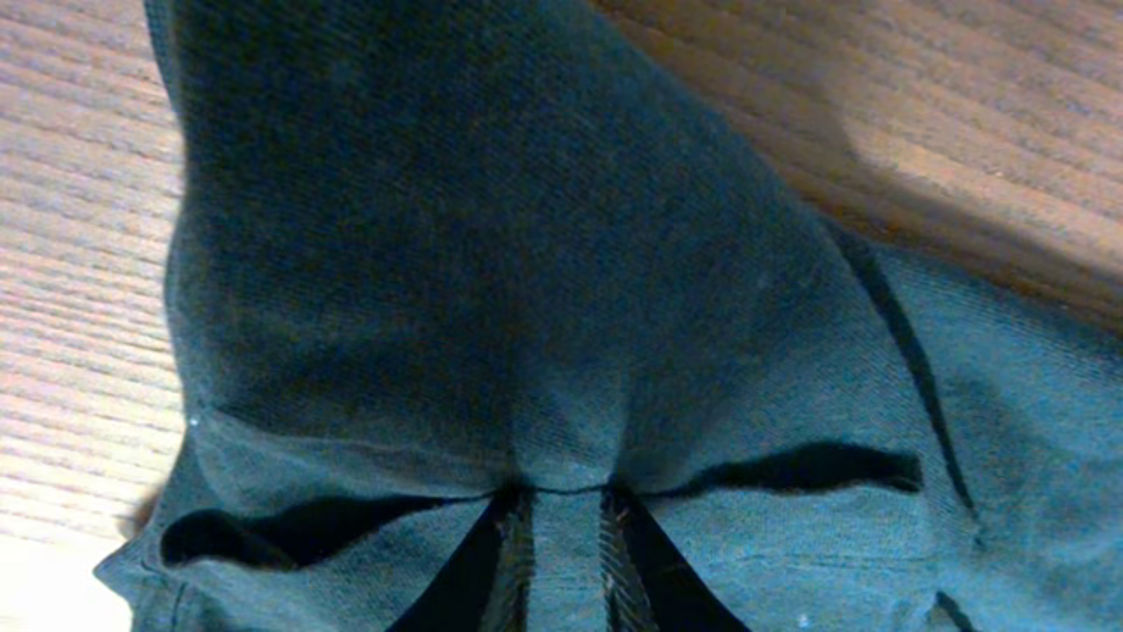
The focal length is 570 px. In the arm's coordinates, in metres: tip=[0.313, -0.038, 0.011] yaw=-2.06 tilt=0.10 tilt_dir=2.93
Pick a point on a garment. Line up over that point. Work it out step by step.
Garment: at (558, 367)
Spot straight below the gripper: (558, 500)
Offset right in the picture ≈ 0.000 m
Offset up in the picture ≈ 0.027 m
Picture right, in the arm's axes = (cos(yaw), sin(yaw)) = (cos(-2.06), sin(-2.06)) = (-0.470, -0.883)
Picture up, in the arm's axes = (-sin(yaw), cos(yaw)) = (0.883, -0.470)
Move = offset right * picture right + offset up * picture up = 0.000 * (-0.470, -0.883) + 0.027 * (0.883, -0.470) = (0.024, -0.013) m
Target = tip + move = (0.313, -0.038) + (0.024, -0.013) = (0.337, -0.051) m
Length of the move = sqrt(0.024^2 + (-0.013)^2) = 0.027 m
Already lined up (within 0.02 m)? 0.027 >= 0.02, so no
